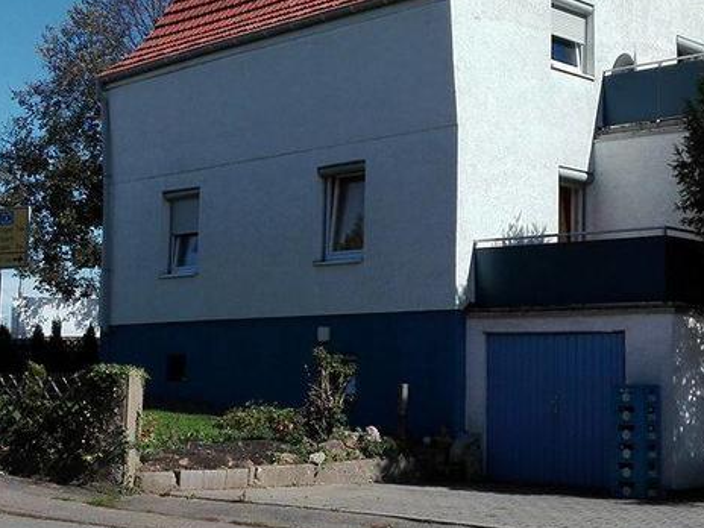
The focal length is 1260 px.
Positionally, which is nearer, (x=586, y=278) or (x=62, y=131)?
(x=586, y=278)

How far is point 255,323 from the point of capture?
797 inches

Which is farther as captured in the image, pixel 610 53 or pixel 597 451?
pixel 610 53

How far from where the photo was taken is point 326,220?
63.9ft

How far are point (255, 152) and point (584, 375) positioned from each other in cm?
714

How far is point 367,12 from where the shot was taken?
18612 millimetres

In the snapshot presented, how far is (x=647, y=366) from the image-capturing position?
15.4 metres

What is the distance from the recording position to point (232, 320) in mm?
20685

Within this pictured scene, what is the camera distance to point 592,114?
770 inches

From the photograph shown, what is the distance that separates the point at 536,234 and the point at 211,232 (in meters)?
5.94

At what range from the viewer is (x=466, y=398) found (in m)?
17.3

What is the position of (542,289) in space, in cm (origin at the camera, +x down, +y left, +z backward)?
(34, -255, -1671)

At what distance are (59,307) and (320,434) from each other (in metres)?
24.9

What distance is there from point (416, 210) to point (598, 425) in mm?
4129

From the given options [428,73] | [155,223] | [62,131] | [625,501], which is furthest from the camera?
[62,131]

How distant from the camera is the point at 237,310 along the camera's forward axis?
20645 millimetres

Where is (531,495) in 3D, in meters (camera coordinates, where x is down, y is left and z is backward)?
(2.83, -2.20, -15.30)

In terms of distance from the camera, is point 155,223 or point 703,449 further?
point 155,223

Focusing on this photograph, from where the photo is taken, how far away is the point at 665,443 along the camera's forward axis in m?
15.3

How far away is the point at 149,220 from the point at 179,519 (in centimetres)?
1082

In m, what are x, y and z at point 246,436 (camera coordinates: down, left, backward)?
(2.19, 1.33, -16.20)

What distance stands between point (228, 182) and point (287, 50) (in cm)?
249

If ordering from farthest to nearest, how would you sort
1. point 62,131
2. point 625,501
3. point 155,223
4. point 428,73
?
point 62,131 > point 155,223 > point 428,73 > point 625,501
